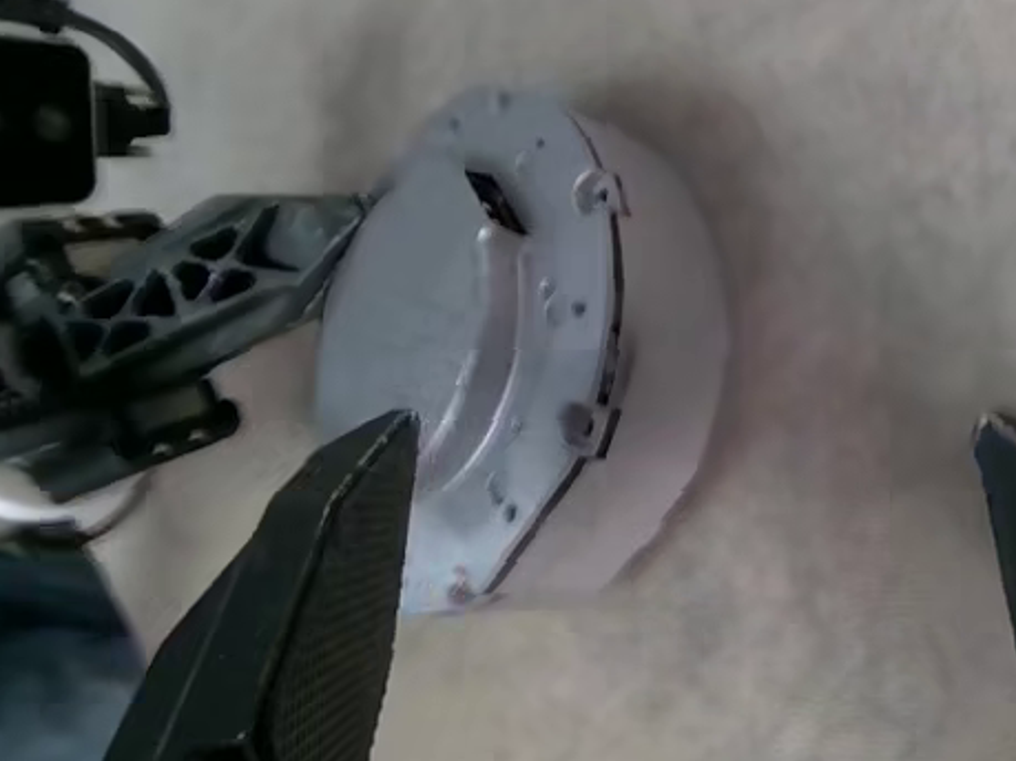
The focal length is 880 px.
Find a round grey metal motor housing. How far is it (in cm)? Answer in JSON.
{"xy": [525, 297], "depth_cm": 12.8}
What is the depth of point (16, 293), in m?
0.185
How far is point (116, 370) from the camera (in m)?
0.172
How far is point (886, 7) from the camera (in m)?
0.130
